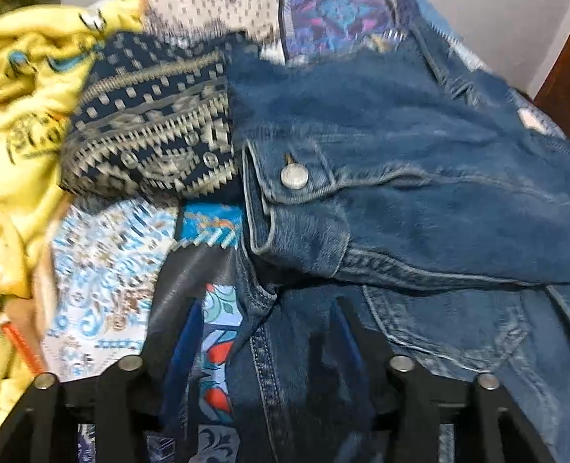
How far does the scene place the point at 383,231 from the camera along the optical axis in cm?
16.3

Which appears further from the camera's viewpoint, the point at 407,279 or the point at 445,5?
the point at 445,5

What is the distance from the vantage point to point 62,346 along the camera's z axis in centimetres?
17.5

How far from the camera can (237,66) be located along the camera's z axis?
232mm

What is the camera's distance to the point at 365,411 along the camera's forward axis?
2.72 inches

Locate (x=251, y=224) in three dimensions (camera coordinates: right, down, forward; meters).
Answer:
(-0.017, -0.004, 0.160)

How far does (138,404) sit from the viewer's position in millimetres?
62

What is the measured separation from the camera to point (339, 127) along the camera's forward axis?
22.2 cm

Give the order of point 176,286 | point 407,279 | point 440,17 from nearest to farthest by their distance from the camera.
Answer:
point 407,279 → point 176,286 → point 440,17

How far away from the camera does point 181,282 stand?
7.99 inches

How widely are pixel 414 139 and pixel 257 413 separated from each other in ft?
0.735

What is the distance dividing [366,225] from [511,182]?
153 mm

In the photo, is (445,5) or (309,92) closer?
(309,92)

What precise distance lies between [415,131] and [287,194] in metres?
0.143

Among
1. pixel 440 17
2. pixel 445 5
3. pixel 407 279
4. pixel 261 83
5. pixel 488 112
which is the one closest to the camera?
pixel 407 279

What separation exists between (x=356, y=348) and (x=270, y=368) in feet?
0.276

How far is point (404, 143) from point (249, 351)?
0.615 feet

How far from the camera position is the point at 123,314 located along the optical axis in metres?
0.188

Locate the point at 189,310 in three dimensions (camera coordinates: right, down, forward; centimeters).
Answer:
(-3.4, 2.8, 10.3)

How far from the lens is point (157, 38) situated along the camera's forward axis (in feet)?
1.006

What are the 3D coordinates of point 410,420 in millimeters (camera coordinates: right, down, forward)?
(29, 43, 56)

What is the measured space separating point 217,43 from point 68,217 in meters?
0.287
